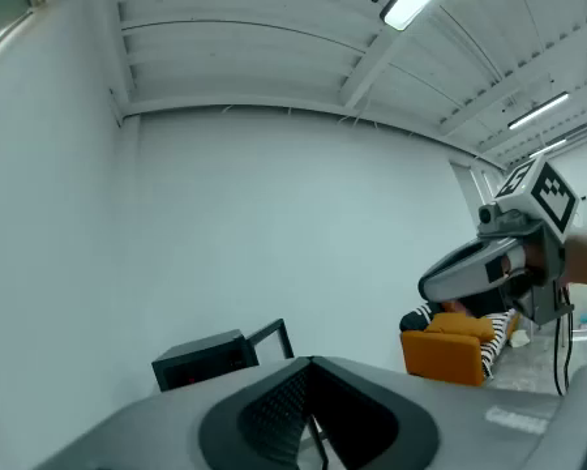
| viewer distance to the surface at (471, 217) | 2.12 metres |
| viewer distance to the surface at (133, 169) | 1.06 metres |
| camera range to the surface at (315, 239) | 1.31 metres |
